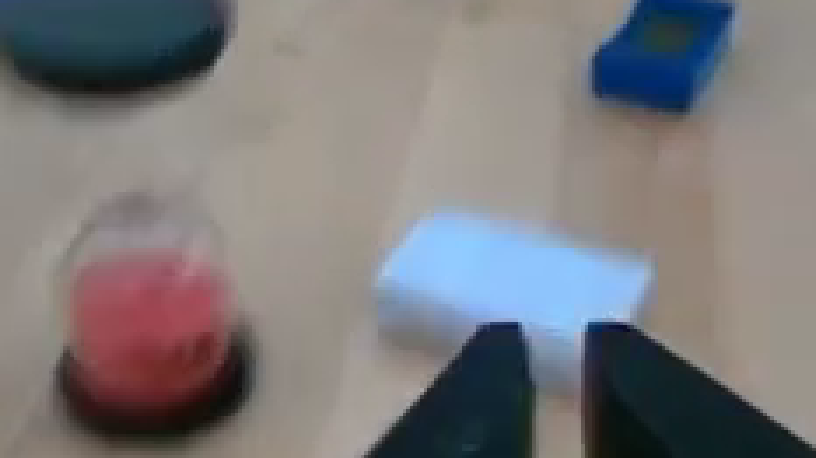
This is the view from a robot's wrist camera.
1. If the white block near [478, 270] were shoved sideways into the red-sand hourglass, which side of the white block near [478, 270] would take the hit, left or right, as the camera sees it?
Left
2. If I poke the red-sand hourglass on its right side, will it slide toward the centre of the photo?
No
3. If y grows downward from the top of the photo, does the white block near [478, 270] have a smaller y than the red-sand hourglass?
Yes
